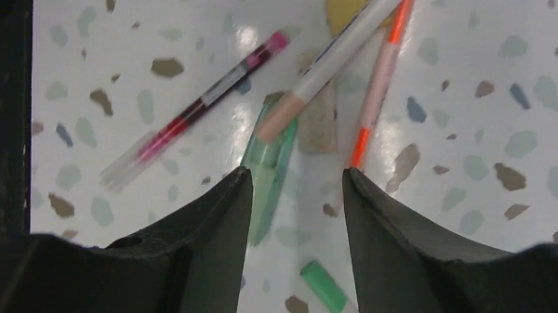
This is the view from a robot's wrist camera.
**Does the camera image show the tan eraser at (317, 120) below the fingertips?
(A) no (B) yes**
A

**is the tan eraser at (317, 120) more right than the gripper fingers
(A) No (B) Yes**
B

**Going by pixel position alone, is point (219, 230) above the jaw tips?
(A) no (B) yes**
A

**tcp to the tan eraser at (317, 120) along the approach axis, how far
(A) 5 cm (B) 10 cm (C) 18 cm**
A

